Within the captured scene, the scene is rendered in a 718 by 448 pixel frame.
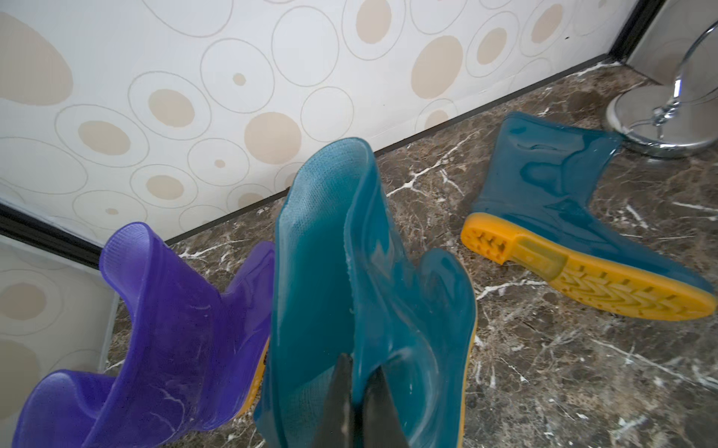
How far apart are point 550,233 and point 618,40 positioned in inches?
21.75

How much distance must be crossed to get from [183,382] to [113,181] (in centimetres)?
41.4

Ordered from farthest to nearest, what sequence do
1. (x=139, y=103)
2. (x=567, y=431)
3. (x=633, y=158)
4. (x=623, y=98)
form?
(x=623, y=98)
(x=633, y=158)
(x=139, y=103)
(x=567, y=431)

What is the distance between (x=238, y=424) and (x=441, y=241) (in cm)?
38.7

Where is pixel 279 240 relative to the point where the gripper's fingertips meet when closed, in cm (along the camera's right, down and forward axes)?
(-4.1, -4.2, 3.9)

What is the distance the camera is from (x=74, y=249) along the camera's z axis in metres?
0.483

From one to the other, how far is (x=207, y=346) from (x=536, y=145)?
0.540m

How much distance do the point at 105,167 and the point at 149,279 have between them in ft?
1.309

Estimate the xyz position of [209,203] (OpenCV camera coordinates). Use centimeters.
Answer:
(-31.2, -4.0, 53.8)

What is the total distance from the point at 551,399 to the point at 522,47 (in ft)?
1.865

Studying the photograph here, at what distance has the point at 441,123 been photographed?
0.569 metres

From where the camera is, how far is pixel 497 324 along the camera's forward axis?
33.8 cm

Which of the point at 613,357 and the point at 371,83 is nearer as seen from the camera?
the point at 613,357

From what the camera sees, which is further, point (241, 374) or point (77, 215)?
point (77, 215)

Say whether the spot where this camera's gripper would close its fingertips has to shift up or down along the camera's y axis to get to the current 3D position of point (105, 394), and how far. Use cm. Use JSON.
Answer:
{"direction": "down", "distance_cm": 4.7}

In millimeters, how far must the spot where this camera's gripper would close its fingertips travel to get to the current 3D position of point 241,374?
303

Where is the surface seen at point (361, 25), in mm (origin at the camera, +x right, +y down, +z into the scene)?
(9, -284, 385)

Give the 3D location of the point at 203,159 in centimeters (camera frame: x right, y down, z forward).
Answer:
(-28.1, -11.0, 46.3)

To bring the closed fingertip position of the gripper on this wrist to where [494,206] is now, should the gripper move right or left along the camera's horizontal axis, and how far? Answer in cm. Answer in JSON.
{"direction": "right", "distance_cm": 20.2}

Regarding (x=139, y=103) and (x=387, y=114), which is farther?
(x=387, y=114)

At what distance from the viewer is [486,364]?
1.044 ft

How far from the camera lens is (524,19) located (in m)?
0.457

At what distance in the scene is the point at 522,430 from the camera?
0.282 metres

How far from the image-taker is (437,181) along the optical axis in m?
0.470

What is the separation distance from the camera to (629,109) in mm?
434

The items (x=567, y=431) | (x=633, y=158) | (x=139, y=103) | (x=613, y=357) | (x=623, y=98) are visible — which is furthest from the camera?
(x=623, y=98)

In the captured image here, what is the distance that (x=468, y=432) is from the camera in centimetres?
29.1
